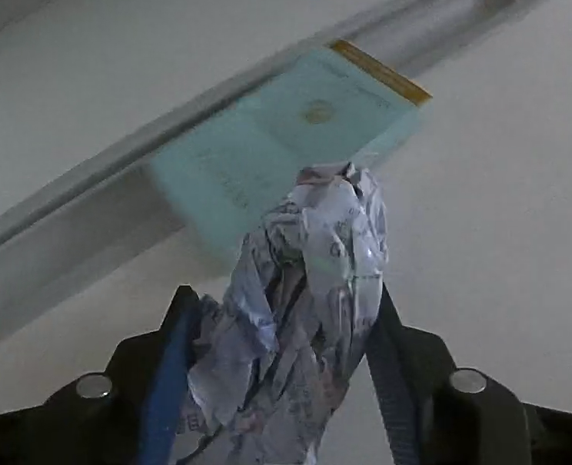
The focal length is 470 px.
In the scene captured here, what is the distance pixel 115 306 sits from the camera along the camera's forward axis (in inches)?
6.77

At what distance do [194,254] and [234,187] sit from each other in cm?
3.0

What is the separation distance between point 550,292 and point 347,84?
0.125 m

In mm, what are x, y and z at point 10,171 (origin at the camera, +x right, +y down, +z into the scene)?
(-138, -28, 206)

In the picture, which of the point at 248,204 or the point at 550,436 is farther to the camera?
the point at 248,204

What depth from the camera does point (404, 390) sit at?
8.6cm

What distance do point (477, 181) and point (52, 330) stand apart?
0.189 metres

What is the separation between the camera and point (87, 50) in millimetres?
249

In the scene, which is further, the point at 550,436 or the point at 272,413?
the point at 272,413

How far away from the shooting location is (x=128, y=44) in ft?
0.816

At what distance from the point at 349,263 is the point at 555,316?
0.110 meters

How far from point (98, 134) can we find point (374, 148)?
132 mm

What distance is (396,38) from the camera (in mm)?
246

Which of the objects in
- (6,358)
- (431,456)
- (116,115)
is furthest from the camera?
(116,115)

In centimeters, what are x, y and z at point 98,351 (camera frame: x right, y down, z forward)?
(-6.9, 4.6, 16.3)

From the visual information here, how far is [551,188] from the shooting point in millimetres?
192

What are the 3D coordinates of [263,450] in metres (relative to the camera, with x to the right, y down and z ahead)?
(-0.005, 0.056, 0.112)

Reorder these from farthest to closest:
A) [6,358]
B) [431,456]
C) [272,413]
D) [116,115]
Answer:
[116,115] > [6,358] > [272,413] > [431,456]

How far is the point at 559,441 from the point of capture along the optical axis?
7.1 cm

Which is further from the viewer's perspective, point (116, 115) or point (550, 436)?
point (116, 115)

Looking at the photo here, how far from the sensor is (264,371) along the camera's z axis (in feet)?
0.371

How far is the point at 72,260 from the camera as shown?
18.3 centimetres

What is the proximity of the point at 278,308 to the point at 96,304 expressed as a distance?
9.3 cm
